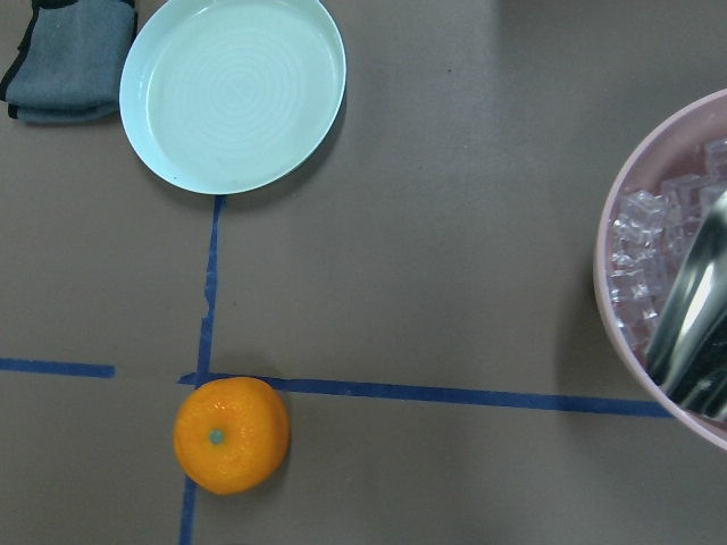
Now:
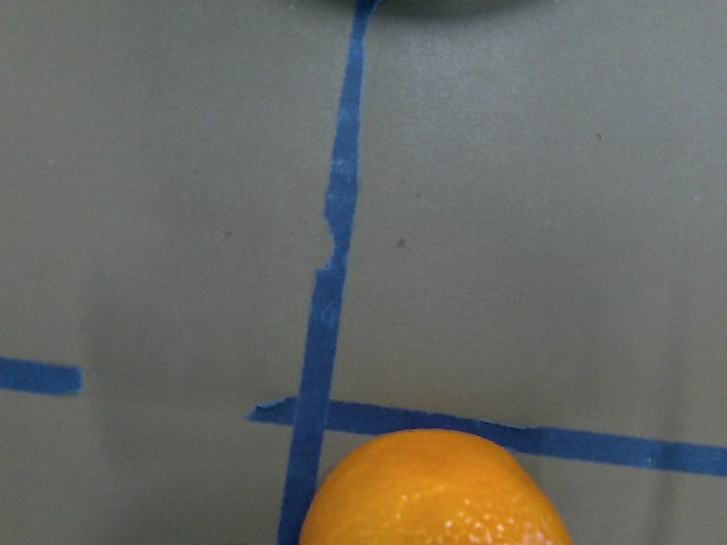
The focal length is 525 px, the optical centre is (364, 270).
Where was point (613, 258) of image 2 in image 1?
[326, 301]
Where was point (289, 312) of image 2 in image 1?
[191, 337]
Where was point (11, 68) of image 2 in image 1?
[89, 251]
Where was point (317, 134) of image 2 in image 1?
[200, 262]
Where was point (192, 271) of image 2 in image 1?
[154, 323]
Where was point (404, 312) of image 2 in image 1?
[238, 333]
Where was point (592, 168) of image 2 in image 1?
[314, 263]
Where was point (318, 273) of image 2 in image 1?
[202, 319]
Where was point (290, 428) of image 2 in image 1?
[193, 385]
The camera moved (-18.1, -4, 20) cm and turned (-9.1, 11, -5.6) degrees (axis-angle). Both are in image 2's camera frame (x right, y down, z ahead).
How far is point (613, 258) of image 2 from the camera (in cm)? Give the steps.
Match in image 1: (326, 301)
Lens distortion: small
Without the rotation = (326, 301) rotated by (9.1, -11, 5.6) degrees = (223, 208)
Disparity in x = 223 - 613 = -390 px
Pixels from centre = 223 - 364 = -141 px
Depth = (focal length * move right - pixels from centre * move ahead) / disparity = (525 * (-18.1) - (-141) * 20) / (-390) = (-9502.5 - (-2820)) / (-390) = -6682.5 / (-390) = 17.1 cm
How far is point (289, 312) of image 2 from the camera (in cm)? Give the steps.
Match in image 1: (191, 337)
Lens distortion: small
Without the rotation = (191, 337) rotated by (9.1, -11, 5.6) degrees = (69, 232)
Disparity in x = 69 - 289 = -220 px
Pixels from centre = 69 - 364 = -295 px
Depth = (focal length * move right - pixels from centre * move ahead) / disparity = (525 * (-18.1) - (-295) * 20) / (-220) = (-9502.5 - (-5900)) / (-220) = -3602.5 / (-220) = 16.4 cm
